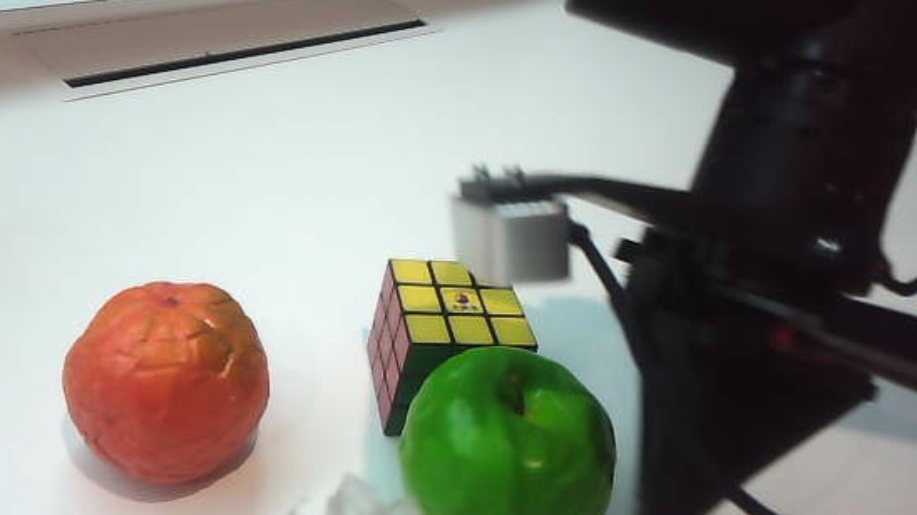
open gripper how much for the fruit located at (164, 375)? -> 7.3 cm
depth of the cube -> 32.4 cm
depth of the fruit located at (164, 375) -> 26.0 cm
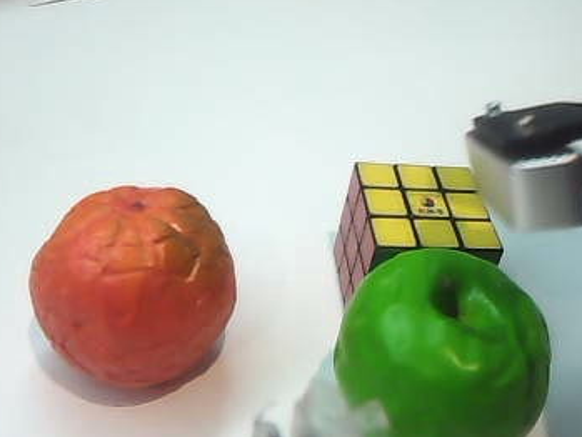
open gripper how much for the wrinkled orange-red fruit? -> 7.2 cm
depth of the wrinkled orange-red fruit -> 26.0 cm
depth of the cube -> 32.9 cm
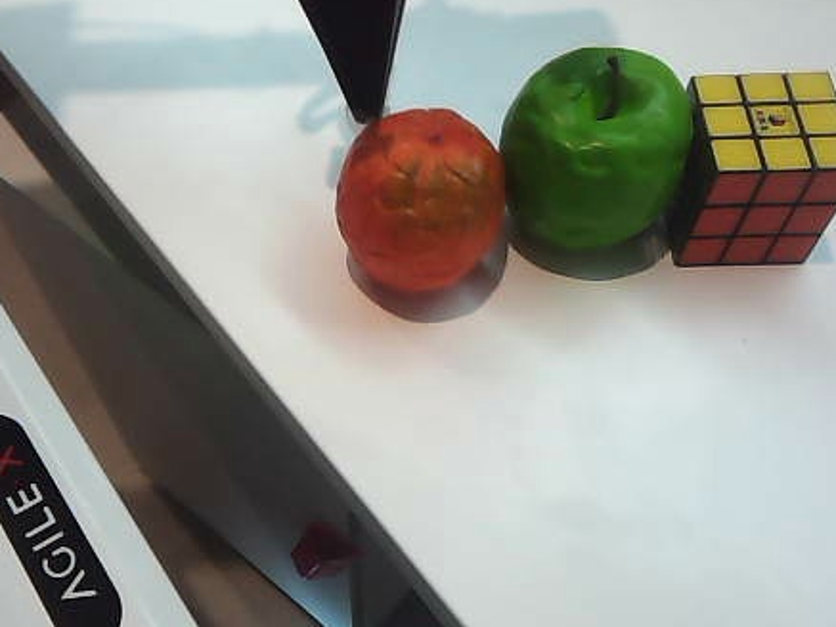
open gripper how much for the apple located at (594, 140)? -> 7.4 cm
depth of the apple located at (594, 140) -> 34.6 cm
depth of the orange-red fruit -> 34.4 cm
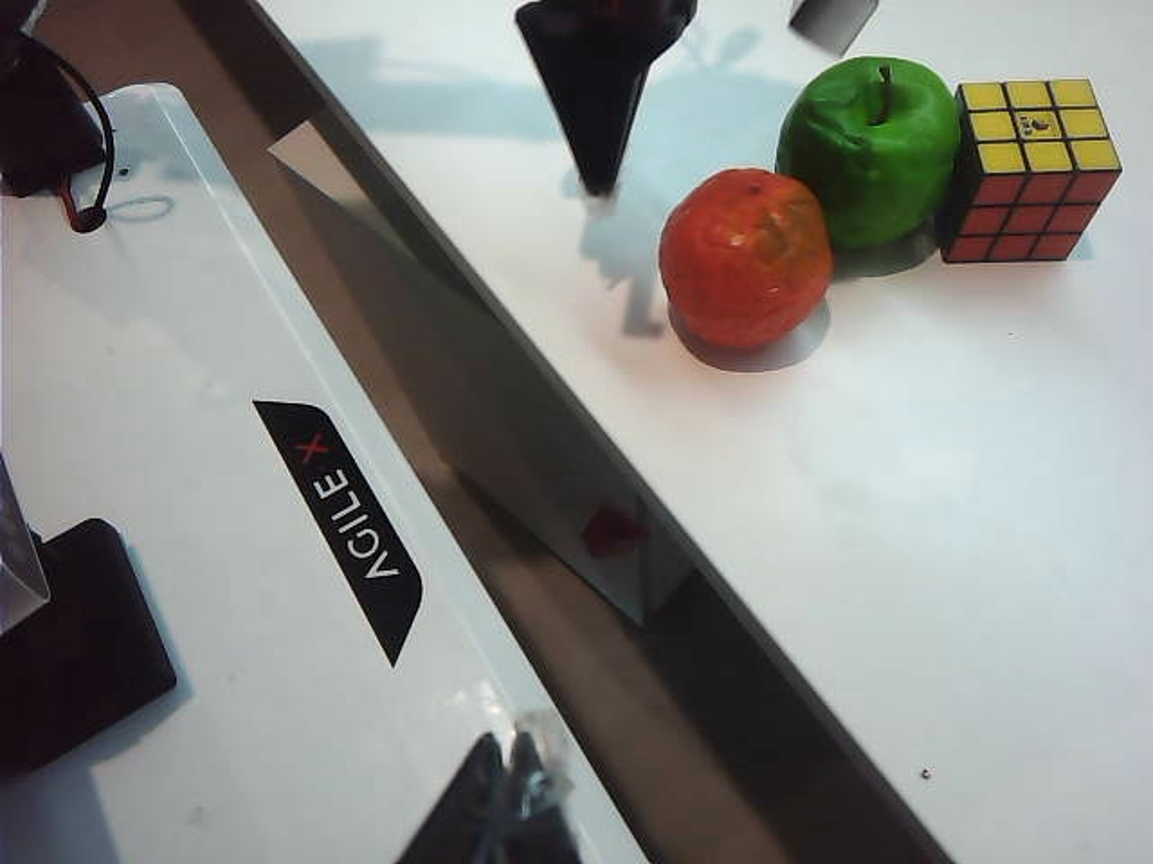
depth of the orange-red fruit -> 32.7 cm
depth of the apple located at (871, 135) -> 34.6 cm
